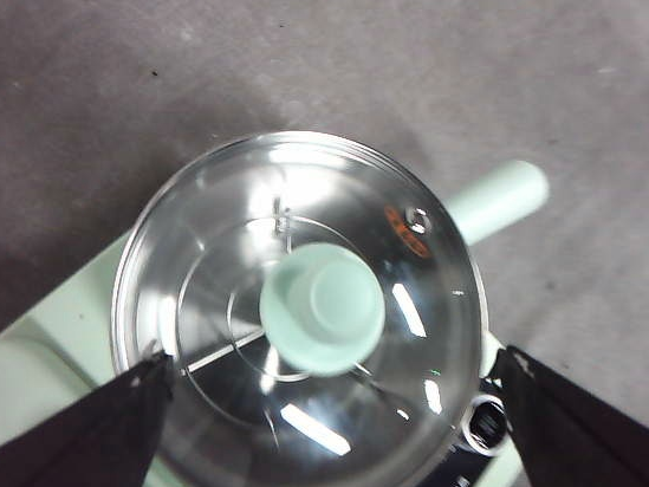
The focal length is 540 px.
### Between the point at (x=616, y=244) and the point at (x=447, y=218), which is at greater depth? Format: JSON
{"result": "point at (x=616, y=244)"}

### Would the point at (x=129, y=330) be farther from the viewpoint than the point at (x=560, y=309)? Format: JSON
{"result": false}

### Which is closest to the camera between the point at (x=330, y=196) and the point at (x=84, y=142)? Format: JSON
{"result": "point at (x=330, y=196)"}

